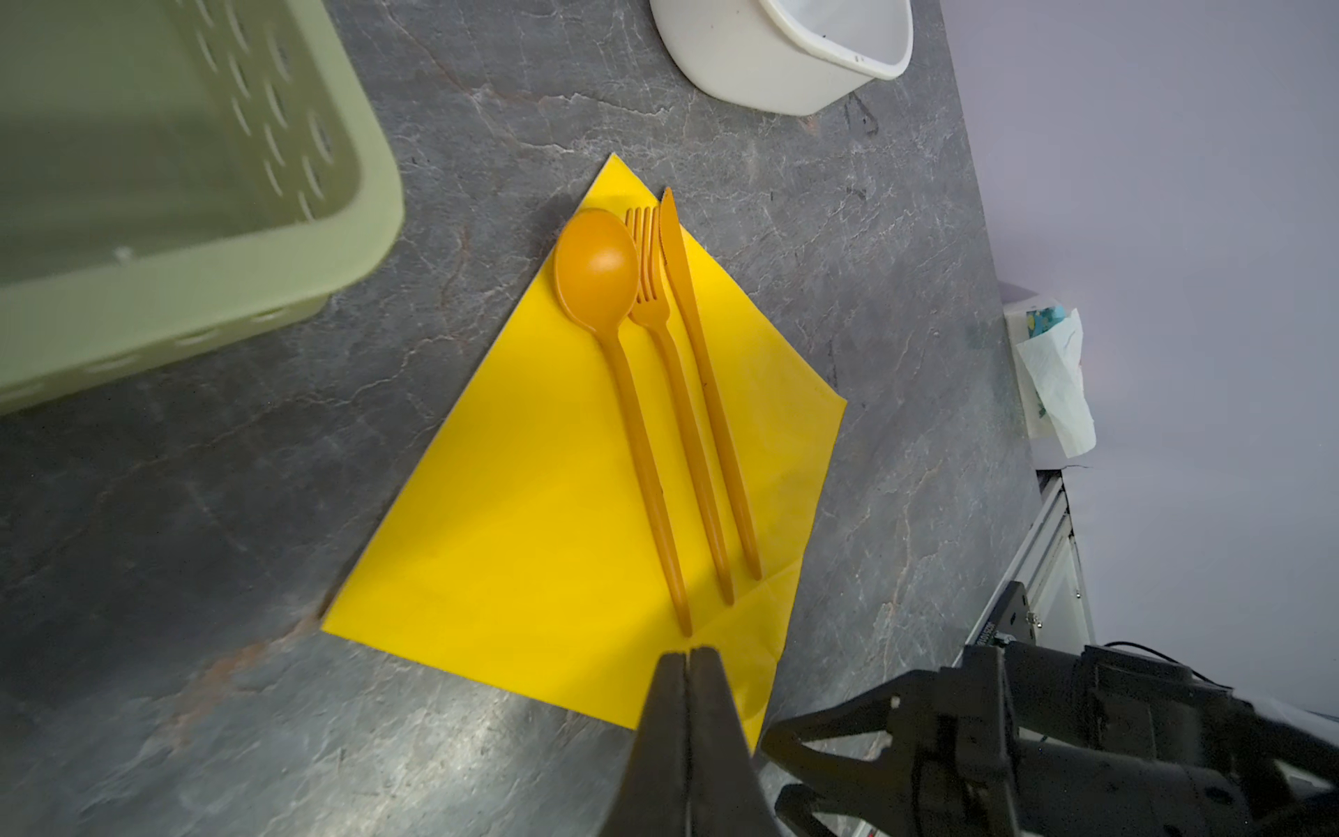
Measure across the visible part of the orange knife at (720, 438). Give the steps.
Real size ≈ 18.3 cm
Edge pixels: (662, 201), (754, 577)
Size in the image = sqrt((754 - 662)^2 + (577 - 201)^2) = 387 px
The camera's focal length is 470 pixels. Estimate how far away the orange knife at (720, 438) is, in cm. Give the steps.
Distance from the camera = focal length * real size / size in the image = 470 * 18.3 / 387 = 22.2 cm
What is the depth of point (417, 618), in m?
0.151
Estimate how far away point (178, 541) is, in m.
0.122
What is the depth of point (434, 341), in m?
0.164
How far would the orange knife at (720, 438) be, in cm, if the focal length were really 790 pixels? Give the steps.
Distance from the camera = focal length * real size / size in the image = 790 * 18.3 / 387 = 37.4 cm
